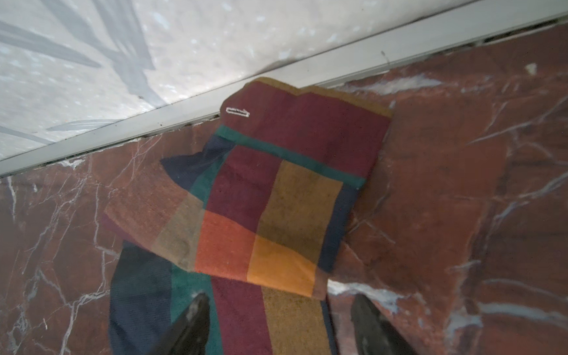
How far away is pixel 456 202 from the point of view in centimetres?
10.6

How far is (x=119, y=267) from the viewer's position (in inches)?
6.99

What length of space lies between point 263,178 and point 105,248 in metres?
0.173

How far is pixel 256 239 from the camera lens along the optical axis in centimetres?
12.4

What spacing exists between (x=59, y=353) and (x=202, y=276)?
0.195 m

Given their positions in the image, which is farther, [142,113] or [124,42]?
[142,113]

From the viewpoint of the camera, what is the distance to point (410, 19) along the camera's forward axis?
13.5cm

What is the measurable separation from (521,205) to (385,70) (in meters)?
0.086

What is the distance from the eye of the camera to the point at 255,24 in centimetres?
13.5

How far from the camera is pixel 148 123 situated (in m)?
0.205

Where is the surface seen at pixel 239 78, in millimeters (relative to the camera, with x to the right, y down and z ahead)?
(-36, -75, 180)

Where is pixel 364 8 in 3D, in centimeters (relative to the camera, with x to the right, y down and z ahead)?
(4.7, -9.2, 12.9)

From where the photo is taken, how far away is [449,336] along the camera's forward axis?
0.102m

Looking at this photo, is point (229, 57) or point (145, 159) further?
point (145, 159)

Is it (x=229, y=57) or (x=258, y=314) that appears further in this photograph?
(x=229, y=57)

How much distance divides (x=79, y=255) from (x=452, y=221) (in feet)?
0.991

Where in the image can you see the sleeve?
(278, 190)

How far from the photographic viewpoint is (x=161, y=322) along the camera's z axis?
0.514 feet
